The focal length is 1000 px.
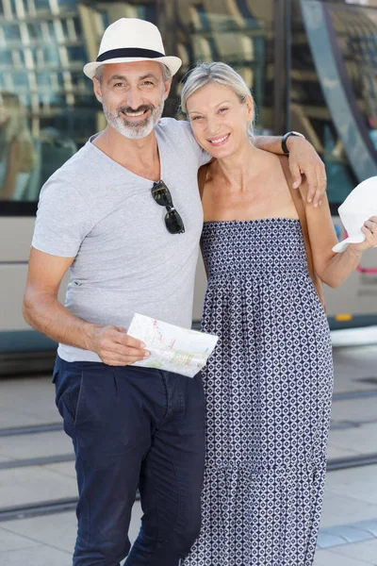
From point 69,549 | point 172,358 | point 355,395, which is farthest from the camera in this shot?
point 355,395

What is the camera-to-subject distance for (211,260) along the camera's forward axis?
334cm

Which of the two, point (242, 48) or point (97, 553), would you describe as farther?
point (242, 48)

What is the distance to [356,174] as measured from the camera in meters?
9.21

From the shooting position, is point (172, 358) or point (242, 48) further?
point (242, 48)

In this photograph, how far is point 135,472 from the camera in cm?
301

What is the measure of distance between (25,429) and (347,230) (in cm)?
379

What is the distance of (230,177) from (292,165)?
0.21 metres

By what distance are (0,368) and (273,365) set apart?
586 cm

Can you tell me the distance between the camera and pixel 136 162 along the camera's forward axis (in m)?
3.06

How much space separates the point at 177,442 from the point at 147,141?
93 cm

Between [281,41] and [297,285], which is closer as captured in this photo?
[297,285]

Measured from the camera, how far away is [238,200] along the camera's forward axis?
333 centimetres

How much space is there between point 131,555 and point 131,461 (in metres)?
0.51

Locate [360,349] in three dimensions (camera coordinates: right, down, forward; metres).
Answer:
(1.76, 0.68, 10.23)

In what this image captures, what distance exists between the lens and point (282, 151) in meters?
3.47

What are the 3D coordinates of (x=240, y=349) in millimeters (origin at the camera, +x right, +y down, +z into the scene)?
(173, 220, 3303)

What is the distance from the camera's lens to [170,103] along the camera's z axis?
8.07 m

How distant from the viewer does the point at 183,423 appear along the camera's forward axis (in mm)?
3070

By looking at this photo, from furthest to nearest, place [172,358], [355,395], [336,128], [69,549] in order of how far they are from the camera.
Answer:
[336,128]
[355,395]
[69,549]
[172,358]

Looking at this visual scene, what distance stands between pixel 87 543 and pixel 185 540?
1.26ft

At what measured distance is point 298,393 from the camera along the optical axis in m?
3.27

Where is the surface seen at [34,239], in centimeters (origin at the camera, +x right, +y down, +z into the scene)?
(-45, -13, 288)
